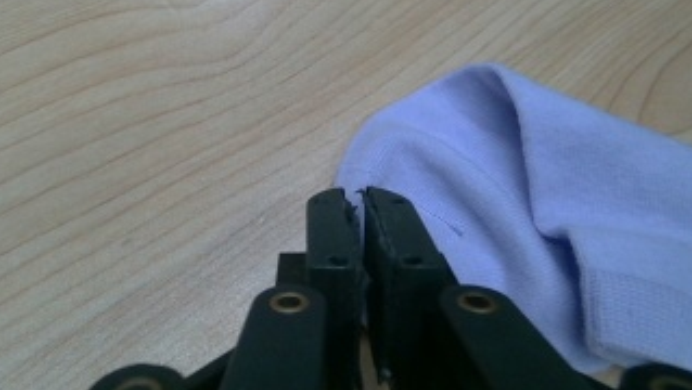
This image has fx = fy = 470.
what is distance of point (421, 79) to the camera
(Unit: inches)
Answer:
5.7
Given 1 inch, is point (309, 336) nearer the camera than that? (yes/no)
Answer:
no
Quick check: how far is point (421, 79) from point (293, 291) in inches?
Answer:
3.7
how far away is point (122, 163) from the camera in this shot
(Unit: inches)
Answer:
4.6
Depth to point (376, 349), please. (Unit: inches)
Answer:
3.2
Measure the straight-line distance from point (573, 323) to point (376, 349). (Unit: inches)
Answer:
1.6
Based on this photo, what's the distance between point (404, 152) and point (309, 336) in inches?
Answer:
2.2
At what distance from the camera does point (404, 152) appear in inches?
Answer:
4.2
